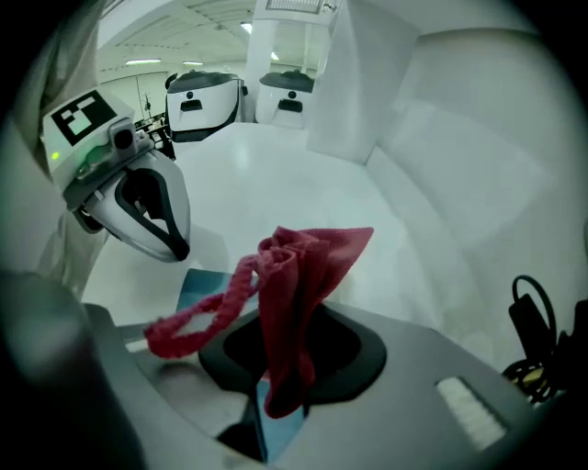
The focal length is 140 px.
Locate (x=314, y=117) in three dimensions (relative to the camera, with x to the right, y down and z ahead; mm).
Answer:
(49, -333, 333)

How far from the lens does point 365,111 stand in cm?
30.4

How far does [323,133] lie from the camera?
1.214 feet

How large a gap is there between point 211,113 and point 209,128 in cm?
10.6

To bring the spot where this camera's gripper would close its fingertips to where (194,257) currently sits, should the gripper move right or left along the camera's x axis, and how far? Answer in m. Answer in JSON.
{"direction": "left", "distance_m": 0.123}

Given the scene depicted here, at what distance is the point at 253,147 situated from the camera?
1.193ft

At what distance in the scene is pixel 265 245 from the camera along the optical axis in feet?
0.382

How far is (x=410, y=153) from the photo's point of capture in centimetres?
27.5

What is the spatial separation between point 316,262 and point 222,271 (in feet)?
0.384

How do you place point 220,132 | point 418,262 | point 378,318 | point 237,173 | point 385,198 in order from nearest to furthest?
point 378,318 → point 418,262 → point 237,173 → point 385,198 → point 220,132

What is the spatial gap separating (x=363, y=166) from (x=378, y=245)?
340mm

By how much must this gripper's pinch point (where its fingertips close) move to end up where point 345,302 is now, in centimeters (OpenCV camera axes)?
(6.4, 3.0, 4.2)

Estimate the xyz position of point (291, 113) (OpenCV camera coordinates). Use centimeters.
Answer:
(-3.8, -75.9, 72.9)

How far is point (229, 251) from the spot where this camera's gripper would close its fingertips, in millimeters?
104

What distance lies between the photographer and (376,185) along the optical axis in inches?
13.98

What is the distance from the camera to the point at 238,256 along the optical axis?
0.165 m

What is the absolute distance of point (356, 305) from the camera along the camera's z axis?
147 millimetres

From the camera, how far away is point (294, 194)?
258 millimetres

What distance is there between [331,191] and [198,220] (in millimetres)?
254

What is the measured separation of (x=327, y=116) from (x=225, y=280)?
0.463m

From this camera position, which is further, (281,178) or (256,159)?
(256,159)

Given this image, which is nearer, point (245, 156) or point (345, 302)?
point (345, 302)

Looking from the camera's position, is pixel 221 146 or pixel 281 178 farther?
pixel 221 146

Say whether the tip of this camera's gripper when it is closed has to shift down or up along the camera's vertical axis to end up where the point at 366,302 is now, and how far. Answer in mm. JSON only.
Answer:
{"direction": "down", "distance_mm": 34}

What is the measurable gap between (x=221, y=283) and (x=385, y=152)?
1.663 ft

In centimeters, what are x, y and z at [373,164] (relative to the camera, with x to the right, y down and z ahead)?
(24.2, -21.5, 38.6)

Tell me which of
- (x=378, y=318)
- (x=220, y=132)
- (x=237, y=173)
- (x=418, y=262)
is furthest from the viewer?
(x=220, y=132)
